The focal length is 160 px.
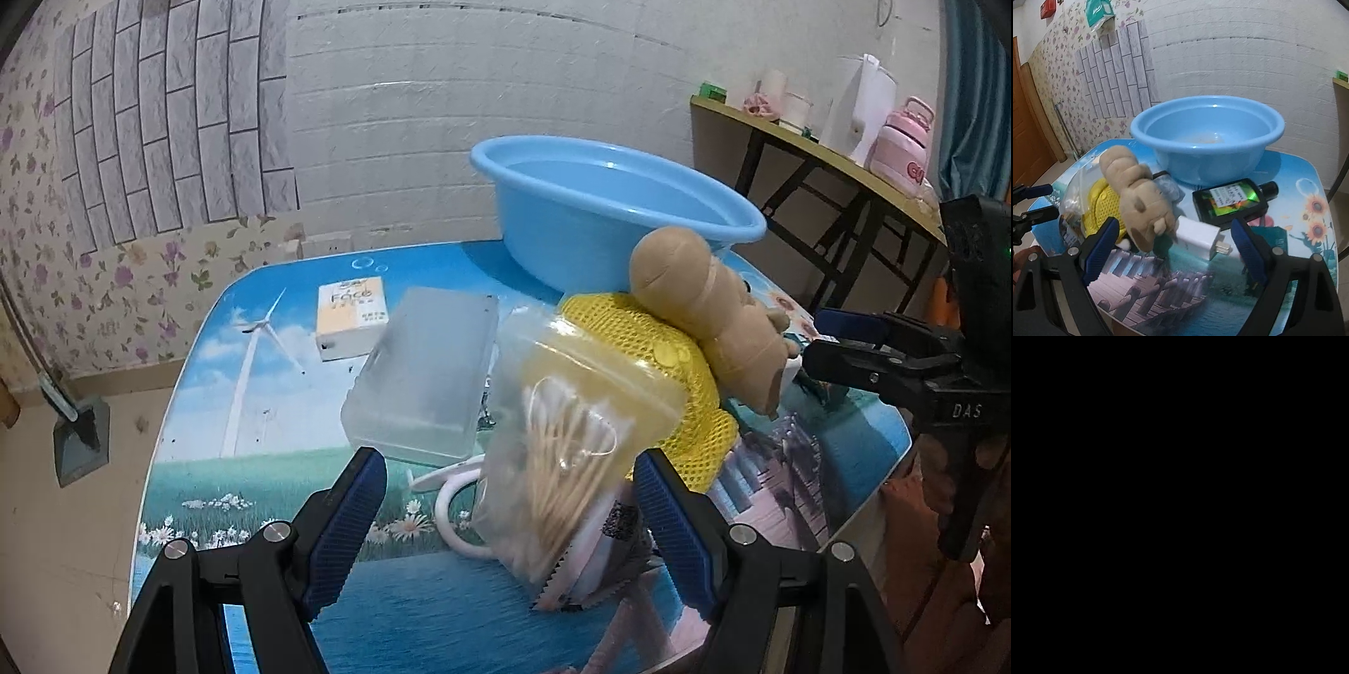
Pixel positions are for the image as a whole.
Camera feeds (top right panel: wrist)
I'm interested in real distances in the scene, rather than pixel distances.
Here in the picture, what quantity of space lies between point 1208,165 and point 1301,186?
0.175m

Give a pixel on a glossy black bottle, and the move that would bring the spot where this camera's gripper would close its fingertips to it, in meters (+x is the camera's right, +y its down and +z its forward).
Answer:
[1231,202], offset (0.065, 0.001, 0.056)

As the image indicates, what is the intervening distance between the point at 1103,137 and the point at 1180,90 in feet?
2.615

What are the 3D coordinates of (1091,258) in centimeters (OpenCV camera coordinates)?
(-4.6, 4.7, 6.3)

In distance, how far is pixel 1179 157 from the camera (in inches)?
7.63

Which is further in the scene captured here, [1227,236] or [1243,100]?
[1243,100]

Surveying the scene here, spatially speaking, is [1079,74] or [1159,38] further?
[1079,74]

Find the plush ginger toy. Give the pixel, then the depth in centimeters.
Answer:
(1138, 196), 13.6 centimeters

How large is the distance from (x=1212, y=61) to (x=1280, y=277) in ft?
2.507

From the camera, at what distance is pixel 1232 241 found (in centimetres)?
16.5

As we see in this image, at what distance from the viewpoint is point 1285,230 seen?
152 mm

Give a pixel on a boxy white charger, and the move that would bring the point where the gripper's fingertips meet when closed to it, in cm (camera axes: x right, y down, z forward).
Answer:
(1198, 236), offset (2.0, 2.3, 1.1)

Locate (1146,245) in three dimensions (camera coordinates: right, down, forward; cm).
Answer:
(-3.3, 7.4, 13.5)

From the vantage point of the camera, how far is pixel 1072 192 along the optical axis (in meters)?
0.172

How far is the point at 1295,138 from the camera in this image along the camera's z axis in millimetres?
643

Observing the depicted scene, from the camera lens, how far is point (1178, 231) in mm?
145

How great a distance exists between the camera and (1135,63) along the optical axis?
70.9 cm

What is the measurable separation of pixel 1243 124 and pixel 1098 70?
999mm

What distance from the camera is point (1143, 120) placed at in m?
0.273

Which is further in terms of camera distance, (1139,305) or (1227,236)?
(1227,236)

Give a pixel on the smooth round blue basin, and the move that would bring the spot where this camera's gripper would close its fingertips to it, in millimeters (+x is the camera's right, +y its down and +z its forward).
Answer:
[1206, 144], offset (29, -65, 28)
